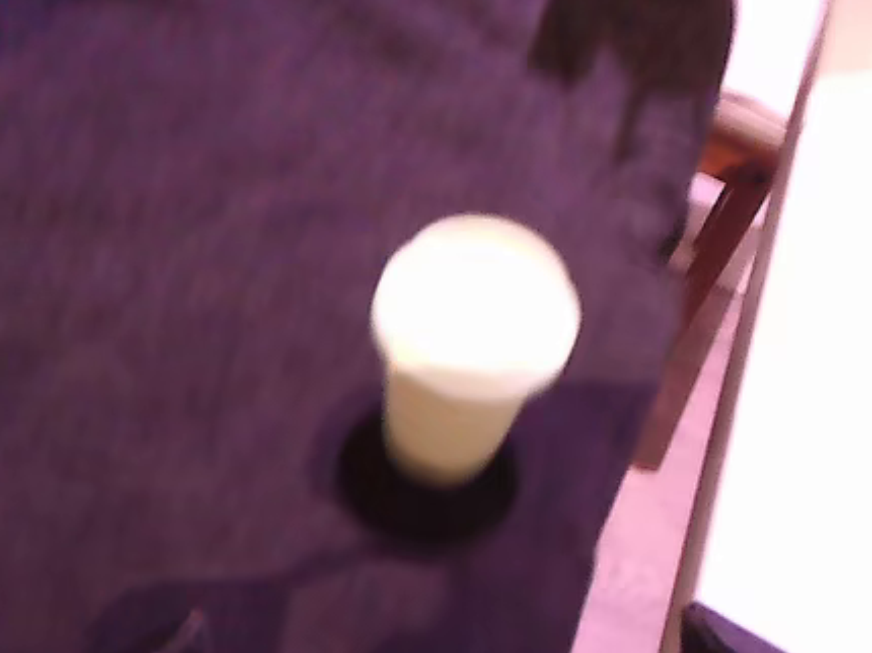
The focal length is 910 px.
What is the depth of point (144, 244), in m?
0.211
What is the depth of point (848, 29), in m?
0.296
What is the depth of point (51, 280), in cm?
20.1
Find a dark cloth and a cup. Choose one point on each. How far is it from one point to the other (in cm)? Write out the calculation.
Dark cloth: pixel (65, 370), depth ≈ 18.8 cm
Cup: pixel (475, 315), depth ≈ 15.4 cm
Difference in the image plane ≈ 8.2 cm
Depth difference = 18.8 − 15.4 = 3.4 cm
Straight-line distance = √(difference in the image plane² + depth difference²) = √(8.2² + 3.4²) = 8.9 cm
